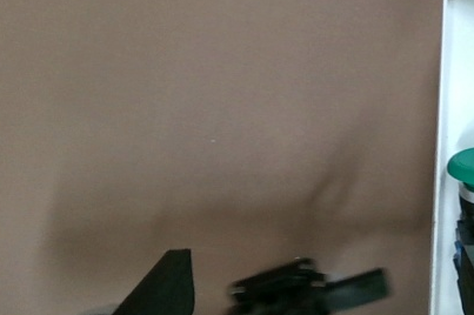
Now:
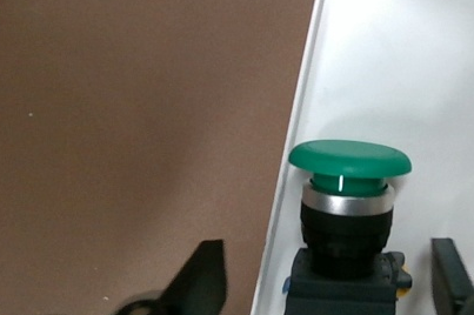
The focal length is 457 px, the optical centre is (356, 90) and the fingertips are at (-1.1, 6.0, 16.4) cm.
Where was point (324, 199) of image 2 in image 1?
out of view
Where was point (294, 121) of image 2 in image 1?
[442, 137]
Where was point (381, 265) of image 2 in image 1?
out of view
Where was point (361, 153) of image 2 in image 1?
out of view
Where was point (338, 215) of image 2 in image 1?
out of view
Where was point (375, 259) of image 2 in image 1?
out of view
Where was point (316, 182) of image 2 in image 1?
[468, 185]
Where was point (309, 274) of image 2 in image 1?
[471, 239]
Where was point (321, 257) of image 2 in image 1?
out of view
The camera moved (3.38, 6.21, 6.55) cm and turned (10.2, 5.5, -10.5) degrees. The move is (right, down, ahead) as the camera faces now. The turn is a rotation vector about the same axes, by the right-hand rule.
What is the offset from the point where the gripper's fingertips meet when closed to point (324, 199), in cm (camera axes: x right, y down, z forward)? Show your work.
Match in image 1: out of view, so can't triangulate
Depth ≈ 14.8 cm
Right of the camera = (x − centre x) × depth ÷ focal length = (324 − 356) × 14.8 ÷ 457 = -1.0 cm
Down from the camera = (y − centre y) × depth ÷ focal length = (199 − 90) × 14.8 ÷ 457 = 3.5 cm
From the fingertips = (right, down, depth) − fingertips = (-1.0, 3.5, 14.8) − (-1.1, 6.0, 16.4) = (0.1, -2.5, -1.6) cm
Between the fingers? no
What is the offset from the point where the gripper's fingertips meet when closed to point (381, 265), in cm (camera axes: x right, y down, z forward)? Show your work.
Match in image 1: out of view, so can't triangulate
Depth ≈ 15.3 cm
Right of the camera = (x − centre x) × depth ÷ focal length = (381 − 356) × 15.3 ÷ 457 = 0.8 cm
Down from the camera = (y − centre y) × depth ÷ focal length = (265 − 90) × 15.3 ÷ 457 = 5.9 cm
From the fingertips = (right, down, depth) − fingertips = (0.8, 5.9, 15.3) − (-1.1, 6.0, 16.4) = (1.9, -0.1, -1.1) cm
Between the fingers? yes
